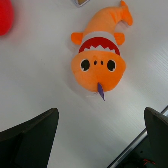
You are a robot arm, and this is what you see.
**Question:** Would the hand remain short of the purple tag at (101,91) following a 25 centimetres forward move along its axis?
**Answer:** no

